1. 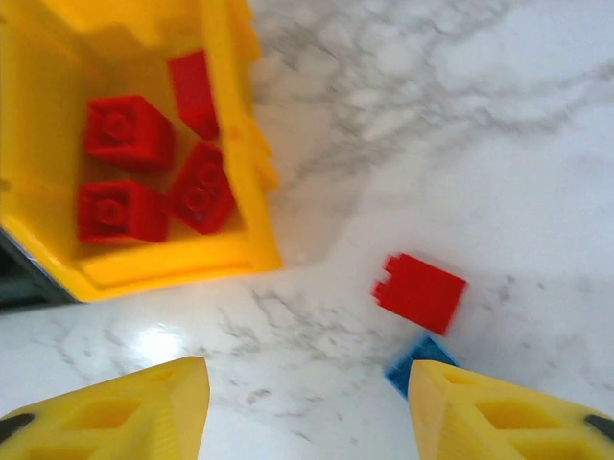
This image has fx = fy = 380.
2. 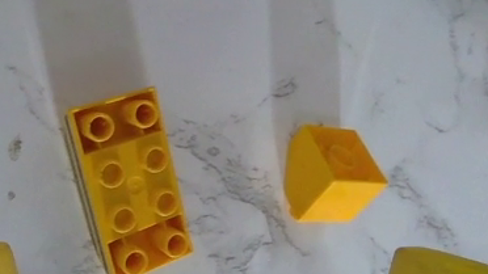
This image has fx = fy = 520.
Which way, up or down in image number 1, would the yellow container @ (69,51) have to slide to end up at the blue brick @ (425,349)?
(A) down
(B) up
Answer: A
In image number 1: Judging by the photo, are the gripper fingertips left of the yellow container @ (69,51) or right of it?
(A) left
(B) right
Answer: B
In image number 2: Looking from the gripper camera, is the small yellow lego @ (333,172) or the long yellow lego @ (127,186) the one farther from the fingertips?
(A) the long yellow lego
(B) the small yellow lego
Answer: B
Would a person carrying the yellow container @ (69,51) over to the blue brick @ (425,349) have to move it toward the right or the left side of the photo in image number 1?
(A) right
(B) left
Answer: A
